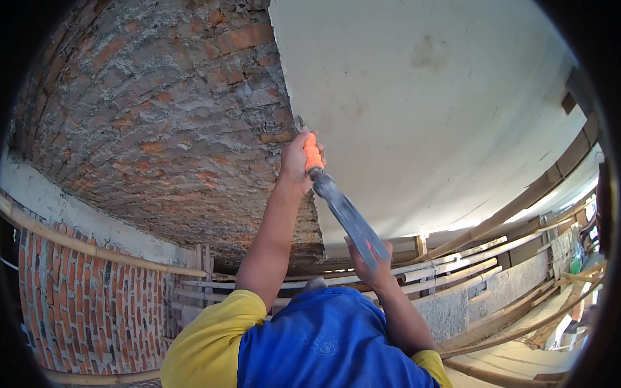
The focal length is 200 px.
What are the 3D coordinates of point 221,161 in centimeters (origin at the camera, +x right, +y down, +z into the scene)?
(-28.1, -10.9, 59.1)

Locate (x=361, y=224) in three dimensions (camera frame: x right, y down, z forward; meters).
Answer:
(0.051, 0.031, 0.197)

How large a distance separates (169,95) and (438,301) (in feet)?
6.04

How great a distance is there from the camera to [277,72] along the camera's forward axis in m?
0.33

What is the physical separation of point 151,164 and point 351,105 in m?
0.67

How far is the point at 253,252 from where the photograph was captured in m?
0.34

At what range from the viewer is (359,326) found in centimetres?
30.6

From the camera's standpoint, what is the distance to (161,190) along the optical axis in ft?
2.37

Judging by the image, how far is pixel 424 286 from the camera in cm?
128.2

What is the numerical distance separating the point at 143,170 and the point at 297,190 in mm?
658

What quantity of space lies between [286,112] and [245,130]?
12.1 centimetres

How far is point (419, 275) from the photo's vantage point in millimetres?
1267

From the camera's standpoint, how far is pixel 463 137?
1.519ft

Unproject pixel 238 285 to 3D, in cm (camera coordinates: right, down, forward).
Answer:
(-13.4, 16.9, 33.0)

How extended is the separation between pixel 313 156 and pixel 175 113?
36.3 cm

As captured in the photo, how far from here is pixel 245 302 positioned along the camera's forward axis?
0.854 feet

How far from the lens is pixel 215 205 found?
2.973ft
